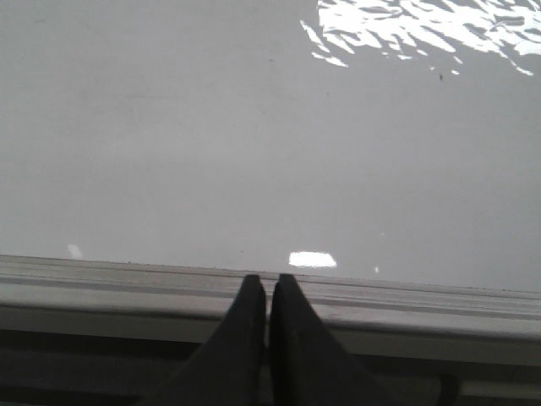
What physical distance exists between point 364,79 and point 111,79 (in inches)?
4.77

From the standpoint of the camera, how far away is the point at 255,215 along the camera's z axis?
0.617 ft

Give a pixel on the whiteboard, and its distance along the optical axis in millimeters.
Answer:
(210,144), 193 millimeters

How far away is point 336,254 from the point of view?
0.185 metres

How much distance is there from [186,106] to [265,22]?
58 millimetres

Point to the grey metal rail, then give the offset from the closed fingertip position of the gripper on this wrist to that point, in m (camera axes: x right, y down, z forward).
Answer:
(127,284), offset (-0.058, 0.007, 0.055)

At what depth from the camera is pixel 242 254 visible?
0.606ft

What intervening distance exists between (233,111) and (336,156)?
0.053 metres

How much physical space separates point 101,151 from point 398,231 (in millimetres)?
139

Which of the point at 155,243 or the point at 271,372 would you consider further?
the point at 155,243

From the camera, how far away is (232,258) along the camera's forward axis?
7.25 inches

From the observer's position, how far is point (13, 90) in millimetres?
192

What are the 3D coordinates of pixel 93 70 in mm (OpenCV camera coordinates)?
(-82, -53, 195)

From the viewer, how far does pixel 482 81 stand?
0.673ft

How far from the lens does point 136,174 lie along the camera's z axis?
0.190m

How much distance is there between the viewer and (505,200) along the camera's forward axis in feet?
0.623

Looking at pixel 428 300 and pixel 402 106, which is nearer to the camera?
pixel 428 300

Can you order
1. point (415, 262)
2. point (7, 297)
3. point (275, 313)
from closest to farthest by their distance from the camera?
point (275, 313)
point (7, 297)
point (415, 262)

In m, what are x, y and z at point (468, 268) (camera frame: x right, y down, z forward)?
(0.087, 0.036, 0.185)
